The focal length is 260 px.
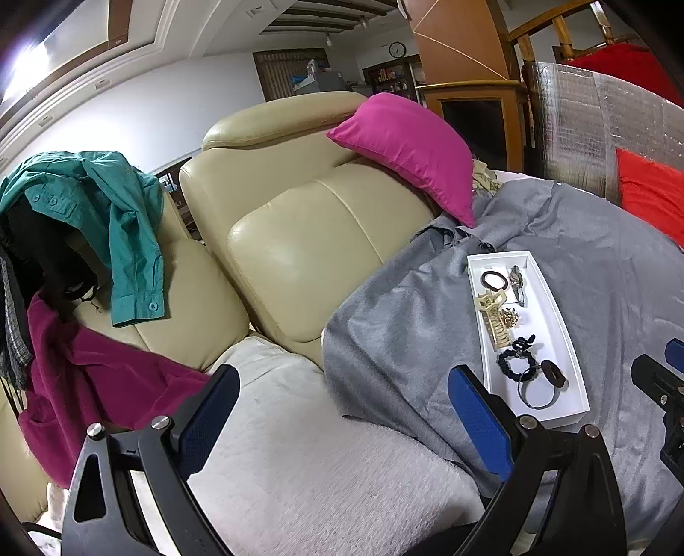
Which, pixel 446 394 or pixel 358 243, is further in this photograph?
pixel 358 243

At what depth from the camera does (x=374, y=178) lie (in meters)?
0.569

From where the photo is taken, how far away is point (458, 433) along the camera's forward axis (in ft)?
0.944

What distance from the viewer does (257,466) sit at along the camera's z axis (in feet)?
0.896

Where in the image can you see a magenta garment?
[86, 377]

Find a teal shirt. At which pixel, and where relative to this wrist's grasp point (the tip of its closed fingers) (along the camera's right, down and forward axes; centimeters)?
(124, 214), offset (-45.5, -20.1, 26.2)

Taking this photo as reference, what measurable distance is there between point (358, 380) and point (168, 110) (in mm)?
4193

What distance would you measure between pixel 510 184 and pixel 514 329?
503 mm

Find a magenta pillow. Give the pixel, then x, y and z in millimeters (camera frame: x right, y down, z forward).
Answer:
(411, 146), at (152, -322, 495)

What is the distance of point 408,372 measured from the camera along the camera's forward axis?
1.204ft

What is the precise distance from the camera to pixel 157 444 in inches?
2.12

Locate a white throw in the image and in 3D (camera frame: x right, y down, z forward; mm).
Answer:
(321, 462), at (-25, 210, 277)

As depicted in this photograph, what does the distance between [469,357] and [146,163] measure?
13.320 ft

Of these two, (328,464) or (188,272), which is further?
(188,272)

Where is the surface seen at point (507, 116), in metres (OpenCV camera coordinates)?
(0.623, -0.664, 0.669)

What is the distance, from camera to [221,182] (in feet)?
1.670

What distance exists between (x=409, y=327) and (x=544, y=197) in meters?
0.603

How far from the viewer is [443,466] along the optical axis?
0.266 metres

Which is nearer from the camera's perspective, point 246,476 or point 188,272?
point 246,476

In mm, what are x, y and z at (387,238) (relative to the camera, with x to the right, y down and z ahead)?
(98, -115, 542)

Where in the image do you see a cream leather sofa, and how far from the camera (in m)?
(308, 240), 0.492 m

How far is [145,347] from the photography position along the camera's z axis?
1.276 ft
